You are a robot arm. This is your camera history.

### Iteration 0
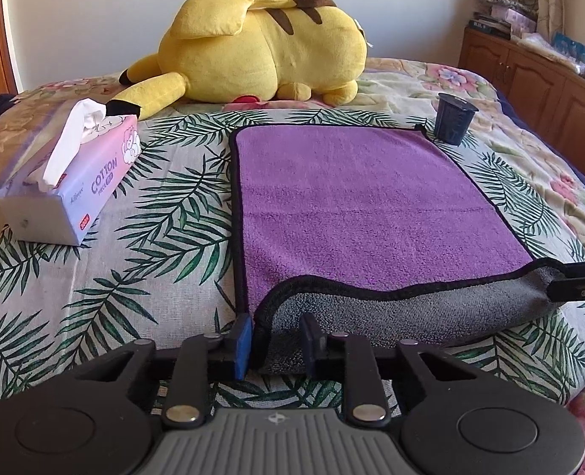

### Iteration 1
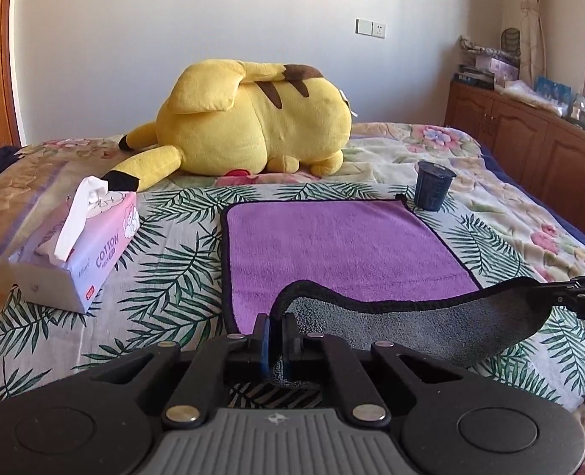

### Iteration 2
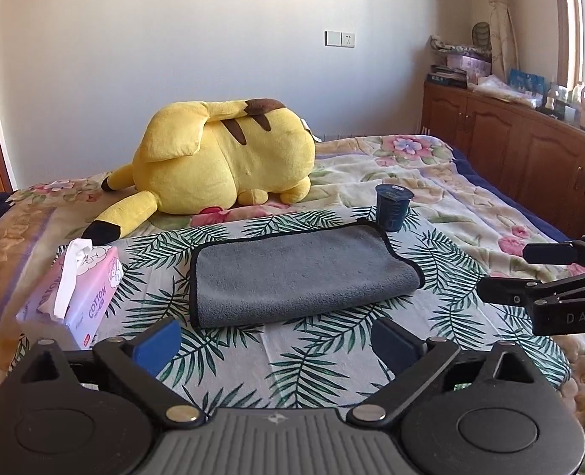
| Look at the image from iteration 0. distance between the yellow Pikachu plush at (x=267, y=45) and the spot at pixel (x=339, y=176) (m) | 0.316 |
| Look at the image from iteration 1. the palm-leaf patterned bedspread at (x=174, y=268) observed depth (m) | 0.303 |
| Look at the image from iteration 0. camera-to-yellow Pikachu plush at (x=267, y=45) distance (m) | 0.459 |
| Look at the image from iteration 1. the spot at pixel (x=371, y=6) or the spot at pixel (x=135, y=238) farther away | spot at pixel (x=371, y=6) |
